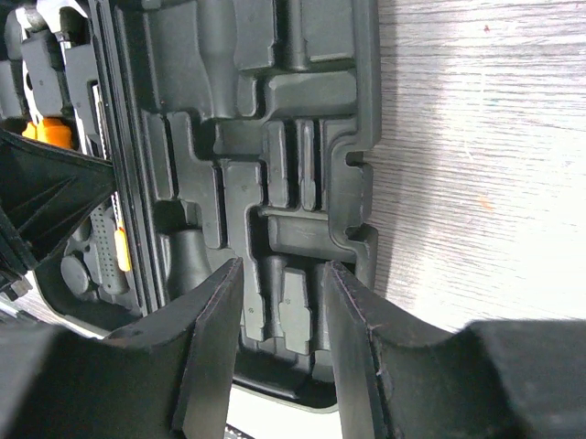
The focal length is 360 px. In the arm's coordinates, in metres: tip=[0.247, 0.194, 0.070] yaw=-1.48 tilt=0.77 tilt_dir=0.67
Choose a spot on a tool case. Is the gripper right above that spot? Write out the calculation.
Tool case: pixel (233, 112)
Where the gripper would land: (328, 235)
Error right in the picture ≈ -0.054 m
Error up in the picture ≈ 0.065 m
Picture right, in the arm's axes = (cos(yaw), sin(yaw)) = (cos(-1.48), sin(-1.48)) = (0.091, -0.996)
Picture up, in the arm's axes = (-sin(yaw), cos(yaw)) = (0.996, 0.091)
Move = error right × picture right + error up × picture up = -0.054 × (0.091, -0.996) + 0.065 × (0.996, 0.091) = (0.060, 0.060) m
New position = tip + move = (0.247, 0.194) + (0.060, 0.060) = (0.307, 0.254) m
Distance to move = √(0.060² + 0.060²) = 0.085 m
Lined up (within 0.02 m)? 0.085 ≥ 0.02, so no
